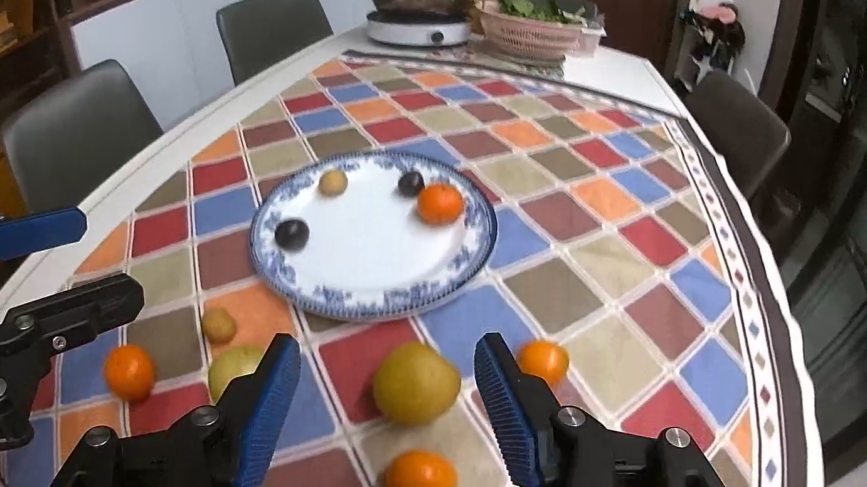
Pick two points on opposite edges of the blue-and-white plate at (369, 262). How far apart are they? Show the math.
Physical span ≈ 21.5 cm
Edge pixels: (249, 238), (496, 231)
Span in the image = √((496 - 249)² + (238 - 231)²) = 247 px
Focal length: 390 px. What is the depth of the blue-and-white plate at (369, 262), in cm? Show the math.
Distance = focal length · physical span / span in the image = 390 · 21.5 / 247 = 33.9 cm
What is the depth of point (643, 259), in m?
0.312
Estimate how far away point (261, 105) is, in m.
0.576
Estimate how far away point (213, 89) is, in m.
1.152
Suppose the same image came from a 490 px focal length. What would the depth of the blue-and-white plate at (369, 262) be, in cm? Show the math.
Distance = focal length · physical span / span in the image = 490 · 21.5 / 247 = 42.7 cm
